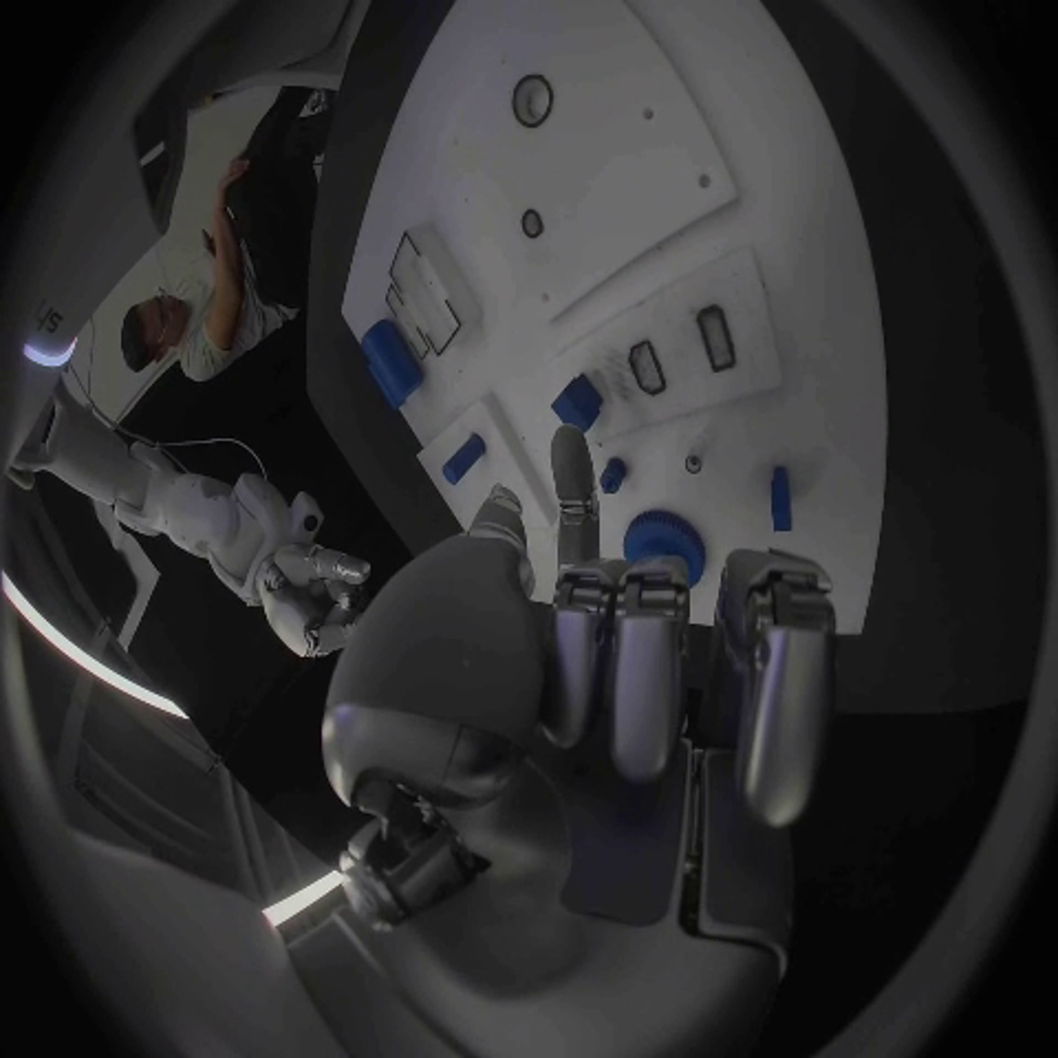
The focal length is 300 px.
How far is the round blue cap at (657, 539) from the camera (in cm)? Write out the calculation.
Physical size ≈ 5.6 cm
Opposite edges: (629, 528), (703, 558)
Apparent size = √((703 − 629)² + (558 − 528)²) = 80 px
Depth = focal length × physical size / apparent size = 300 × 5.6 / 80 = 21.0 cm
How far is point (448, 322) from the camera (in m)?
0.180
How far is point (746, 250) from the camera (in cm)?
8.2
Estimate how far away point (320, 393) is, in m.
0.469
